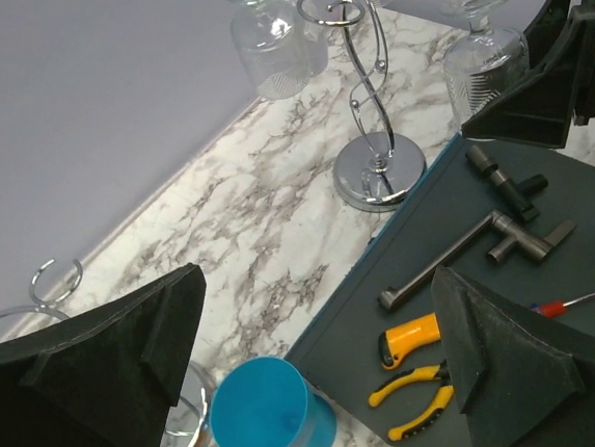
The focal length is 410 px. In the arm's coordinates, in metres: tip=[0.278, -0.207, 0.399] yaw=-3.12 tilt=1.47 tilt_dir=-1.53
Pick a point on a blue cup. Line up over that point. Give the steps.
Blue cup: at (268, 417)
Spot straight below the gripper: (381, 419)
Error right in the picture ~ -0.109 m
Error up in the picture ~ -0.002 m
Picture right, in the arm's axes = (cos(yaw), sin(yaw)) = (cos(-3.12), sin(-3.12)) = (-1.000, -0.022)
Picture up, in the arm's axes = (-sin(yaw), cos(yaw)) = (0.022, -1.000)
Move = error right * picture right + error up * picture up = -0.109 * (-1.000, -0.022) + (-0.002) * (0.022, -1.000) = (0.109, 0.004) m
Goal = tip + move = (0.278, -0.207) + (0.109, 0.004) = (0.387, -0.203) m
Length of the move = sqrt(0.109**2 + 0.004**2) = 0.109 m
Lined up to begin with (within 0.02 m)? 0.109 >= 0.02, so no
